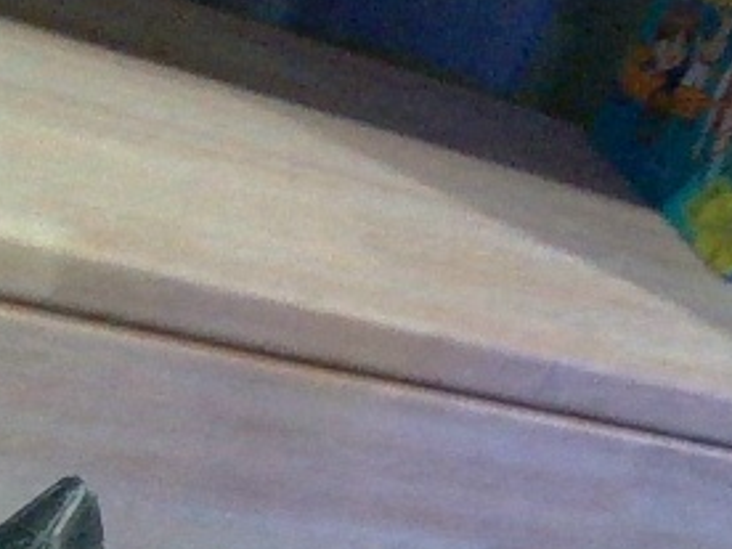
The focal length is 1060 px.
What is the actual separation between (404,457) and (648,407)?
7.5cm

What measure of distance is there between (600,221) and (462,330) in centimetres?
15.7

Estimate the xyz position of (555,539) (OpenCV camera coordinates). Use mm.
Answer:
(60, 83, 327)

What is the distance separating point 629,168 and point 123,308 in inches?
12.42

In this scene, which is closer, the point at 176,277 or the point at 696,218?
the point at 176,277

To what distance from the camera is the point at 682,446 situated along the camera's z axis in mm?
321

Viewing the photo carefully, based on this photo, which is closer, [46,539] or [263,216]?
[46,539]

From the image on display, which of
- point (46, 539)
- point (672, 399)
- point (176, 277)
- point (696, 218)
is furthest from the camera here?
point (696, 218)

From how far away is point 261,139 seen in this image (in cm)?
37.9

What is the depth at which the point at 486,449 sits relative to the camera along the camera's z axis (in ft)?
1.00

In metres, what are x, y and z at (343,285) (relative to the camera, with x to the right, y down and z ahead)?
(-0.006, 0.003, 0.292)

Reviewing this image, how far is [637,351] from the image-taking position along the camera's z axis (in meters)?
0.33

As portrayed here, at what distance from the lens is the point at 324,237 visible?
0.32 metres

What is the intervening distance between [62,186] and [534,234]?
176 millimetres

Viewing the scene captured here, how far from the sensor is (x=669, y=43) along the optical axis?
1.662ft

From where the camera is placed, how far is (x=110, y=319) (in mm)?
267

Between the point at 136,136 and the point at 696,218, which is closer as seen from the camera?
the point at 136,136

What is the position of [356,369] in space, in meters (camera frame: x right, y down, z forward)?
(-0.002, 0.026, 0.289)

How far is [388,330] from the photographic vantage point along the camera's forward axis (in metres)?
0.28

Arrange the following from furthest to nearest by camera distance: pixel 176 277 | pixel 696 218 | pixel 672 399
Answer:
1. pixel 696 218
2. pixel 672 399
3. pixel 176 277

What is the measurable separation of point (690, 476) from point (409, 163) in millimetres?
160

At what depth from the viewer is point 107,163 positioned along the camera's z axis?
1.021 ft

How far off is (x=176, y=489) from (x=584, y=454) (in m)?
0.12
